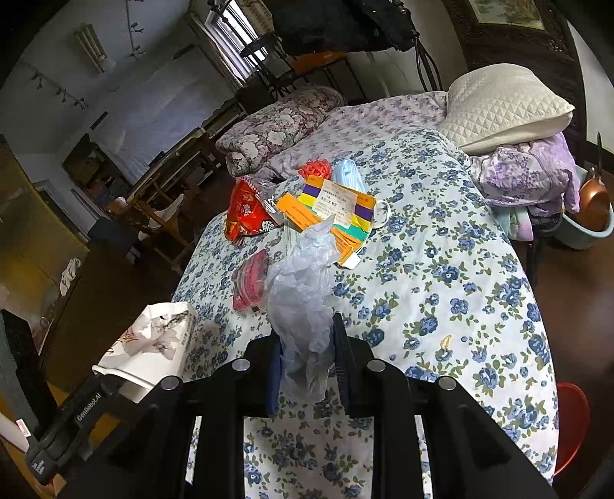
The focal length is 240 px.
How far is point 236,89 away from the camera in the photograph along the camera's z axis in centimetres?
248.5

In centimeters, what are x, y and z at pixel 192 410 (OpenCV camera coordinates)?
(-3.9, 4.9, 6.0)

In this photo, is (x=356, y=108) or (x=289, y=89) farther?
(x=289, y=89)

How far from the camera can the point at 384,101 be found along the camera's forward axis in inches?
38.13

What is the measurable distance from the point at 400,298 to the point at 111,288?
4.637 ft

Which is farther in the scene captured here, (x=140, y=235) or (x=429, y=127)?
(x=140, y=235)

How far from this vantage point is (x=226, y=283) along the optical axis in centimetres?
31.5

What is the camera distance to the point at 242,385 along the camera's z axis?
0.069 metres

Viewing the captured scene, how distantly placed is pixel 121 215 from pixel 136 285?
471mm

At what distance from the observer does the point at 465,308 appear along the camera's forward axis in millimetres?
142

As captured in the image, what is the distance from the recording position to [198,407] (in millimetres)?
61

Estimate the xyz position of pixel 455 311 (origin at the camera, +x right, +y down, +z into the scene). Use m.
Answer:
(0.106, 0.036, 0.145)

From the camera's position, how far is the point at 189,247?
136.0cm

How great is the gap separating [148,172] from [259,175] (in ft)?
3.639

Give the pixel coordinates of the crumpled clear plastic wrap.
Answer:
[303,292]

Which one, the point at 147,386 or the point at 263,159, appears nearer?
the point at 147,386

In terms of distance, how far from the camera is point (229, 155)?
4.149 ft

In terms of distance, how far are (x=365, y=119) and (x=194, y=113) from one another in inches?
108.37
